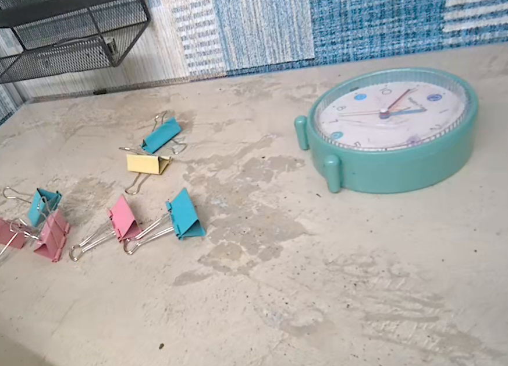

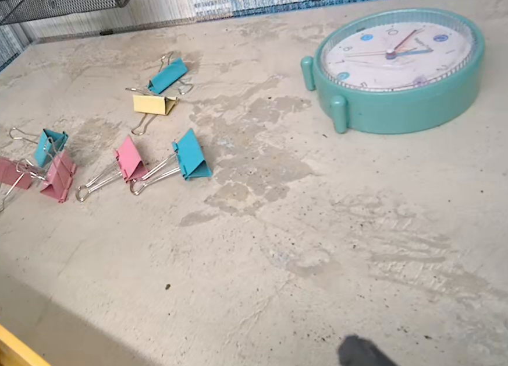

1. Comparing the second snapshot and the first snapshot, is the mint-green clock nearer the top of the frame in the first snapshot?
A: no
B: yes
A
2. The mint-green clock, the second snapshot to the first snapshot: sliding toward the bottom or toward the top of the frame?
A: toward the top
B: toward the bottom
B
